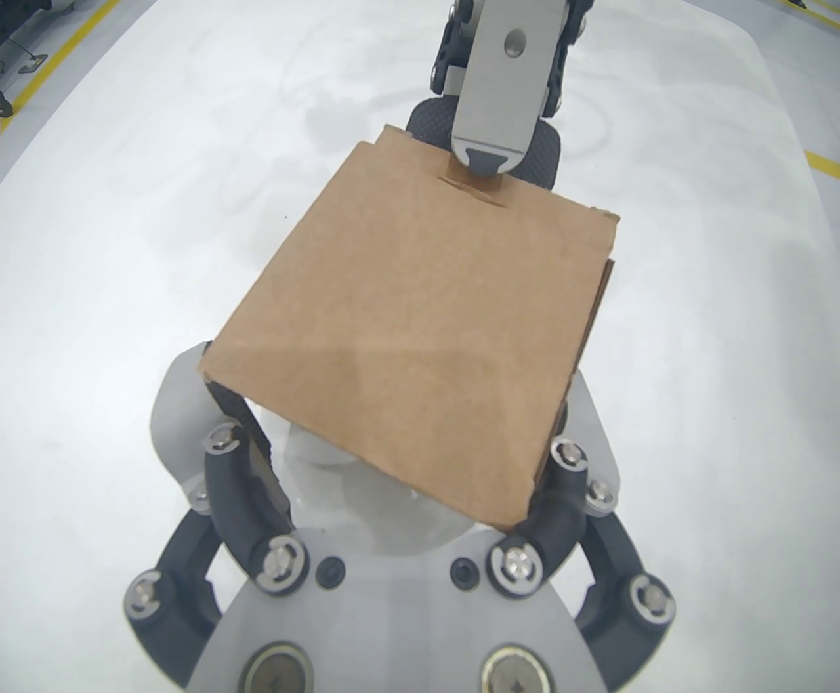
Before I do anything, I need to know how wide the carton is. Answer: about 8.2 centimeters
What depth would a depth sensor at the camera report for the carton? Answer: about 7.6 centimeters
